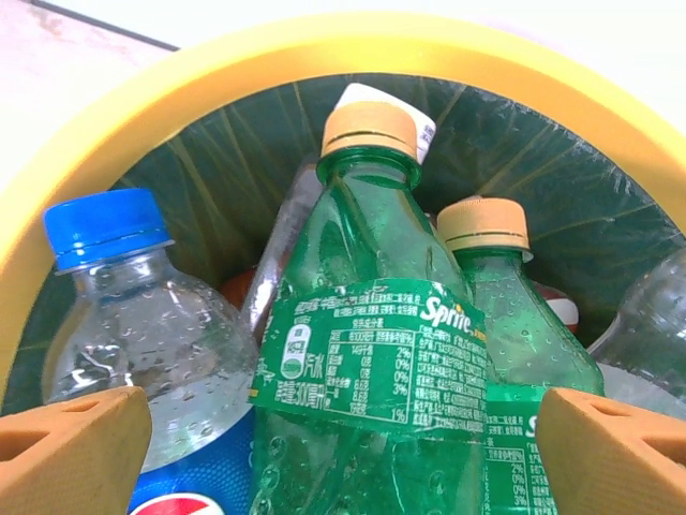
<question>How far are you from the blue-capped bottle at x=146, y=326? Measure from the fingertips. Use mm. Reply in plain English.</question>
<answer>Distance from the claw tips to the blue-capped bottle at x=146, y=326 is estimated at 58 millimeters.</answer>
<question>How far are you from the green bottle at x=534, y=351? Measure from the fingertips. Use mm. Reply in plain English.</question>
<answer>Distance from the claw tips to the green bottle at x=534, y=351 is estimated at 56 millimeters.</answer>
